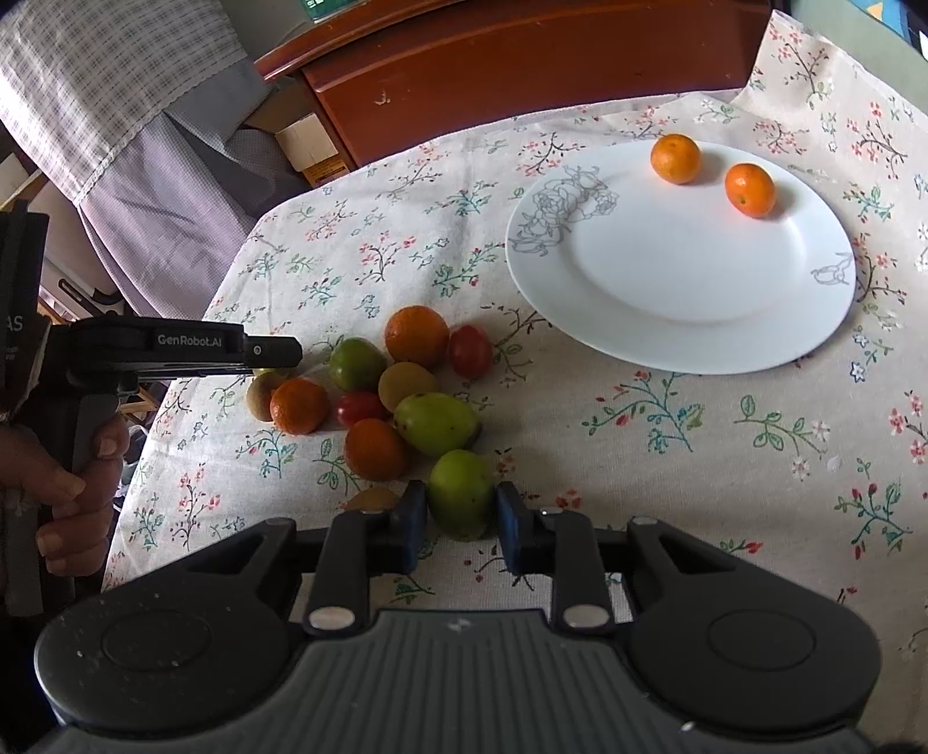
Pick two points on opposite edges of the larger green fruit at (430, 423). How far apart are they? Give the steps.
Physical span ≈ 3.2 cm
Endpoints: (400, 434), (472, 409)
Span in the image = √((472 − 400)² + (434 − 409)²) = 76 px
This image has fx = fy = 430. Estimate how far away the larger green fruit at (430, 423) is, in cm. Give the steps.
Depth = focal length × physical span / span in the image = 430 × 3.2 / 76 = 18.1 cm
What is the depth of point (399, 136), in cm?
36.4
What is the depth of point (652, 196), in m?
0.233
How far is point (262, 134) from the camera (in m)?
0.485
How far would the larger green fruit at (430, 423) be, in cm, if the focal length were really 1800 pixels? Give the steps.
Depth = focal length × physical span / span in the image = 1800 × 3.2 / 76 = 75.8 cm
